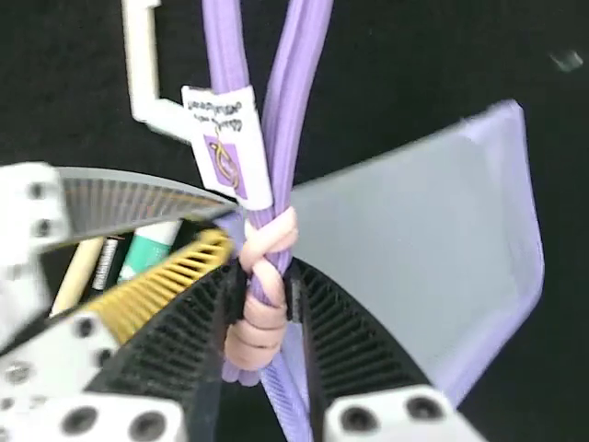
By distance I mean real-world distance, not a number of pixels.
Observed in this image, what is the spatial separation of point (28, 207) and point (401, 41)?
243mm

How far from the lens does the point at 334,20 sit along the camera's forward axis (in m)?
0.265

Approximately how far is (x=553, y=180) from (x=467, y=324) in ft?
0.396

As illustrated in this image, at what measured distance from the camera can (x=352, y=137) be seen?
26.5cm

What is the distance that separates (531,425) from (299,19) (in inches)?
12.10

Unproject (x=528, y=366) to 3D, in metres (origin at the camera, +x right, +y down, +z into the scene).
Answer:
(0.162, 0.102, 0.282)

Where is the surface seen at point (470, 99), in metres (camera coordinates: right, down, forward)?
(0.121, -0.078, 0.279)

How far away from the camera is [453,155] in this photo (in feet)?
0.906

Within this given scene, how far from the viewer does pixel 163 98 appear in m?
0.247

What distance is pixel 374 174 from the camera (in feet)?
0.873

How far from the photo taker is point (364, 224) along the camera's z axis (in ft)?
0.845

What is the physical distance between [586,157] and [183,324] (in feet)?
1.022

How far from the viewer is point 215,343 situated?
0.096 meters

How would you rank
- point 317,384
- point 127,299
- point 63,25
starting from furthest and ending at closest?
1. point 63,25
2. point 127,299
3. point 317,384

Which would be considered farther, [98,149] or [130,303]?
[98,149]

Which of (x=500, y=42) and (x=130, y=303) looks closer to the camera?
(x=130, y=303)

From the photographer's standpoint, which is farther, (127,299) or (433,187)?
(433,187)

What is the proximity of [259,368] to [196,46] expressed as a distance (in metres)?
0.198

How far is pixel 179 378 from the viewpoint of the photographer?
0.081 meters

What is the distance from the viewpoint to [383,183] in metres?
0.266

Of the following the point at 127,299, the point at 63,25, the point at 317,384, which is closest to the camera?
the point at 317,384

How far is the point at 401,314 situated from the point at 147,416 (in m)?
0.205

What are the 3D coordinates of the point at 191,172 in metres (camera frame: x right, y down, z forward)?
(-0.058, -0.026, 0.249)
